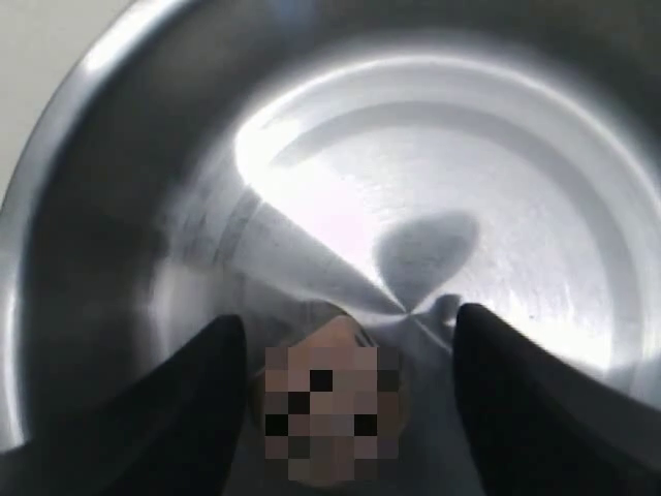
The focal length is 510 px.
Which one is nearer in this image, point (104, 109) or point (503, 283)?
point (104, 109)

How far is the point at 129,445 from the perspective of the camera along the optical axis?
0.064 m

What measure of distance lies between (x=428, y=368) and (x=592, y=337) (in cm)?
4.2

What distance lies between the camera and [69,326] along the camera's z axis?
0.391 ft

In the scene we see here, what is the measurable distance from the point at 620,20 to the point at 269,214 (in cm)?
9.5

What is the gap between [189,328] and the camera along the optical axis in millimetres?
143

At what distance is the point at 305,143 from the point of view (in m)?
0.142

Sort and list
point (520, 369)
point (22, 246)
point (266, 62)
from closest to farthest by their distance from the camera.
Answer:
point (520, 369)
point (22, 246)
point (266, 62)

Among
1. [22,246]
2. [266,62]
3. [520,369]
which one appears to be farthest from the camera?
[266,62]

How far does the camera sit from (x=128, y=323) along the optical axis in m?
0.135

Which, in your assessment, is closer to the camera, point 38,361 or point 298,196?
point 38,361

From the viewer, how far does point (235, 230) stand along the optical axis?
0.143m

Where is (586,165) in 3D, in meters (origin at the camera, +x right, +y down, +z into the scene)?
(0.066, -0.016, 0.133)

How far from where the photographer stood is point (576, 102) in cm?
13.1

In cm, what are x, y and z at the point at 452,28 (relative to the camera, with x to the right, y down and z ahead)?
(3.1, -5.1, 13.0)

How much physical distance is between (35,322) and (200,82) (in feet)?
0.218

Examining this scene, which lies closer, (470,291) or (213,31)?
(213,31)

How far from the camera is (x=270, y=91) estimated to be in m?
0.138

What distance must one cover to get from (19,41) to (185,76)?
0.073 meters

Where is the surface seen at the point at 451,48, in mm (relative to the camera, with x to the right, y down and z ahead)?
(32, -47, 134)

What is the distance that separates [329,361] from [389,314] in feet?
0.096

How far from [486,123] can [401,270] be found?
46 mm

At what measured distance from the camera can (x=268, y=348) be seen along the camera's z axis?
0.460ft
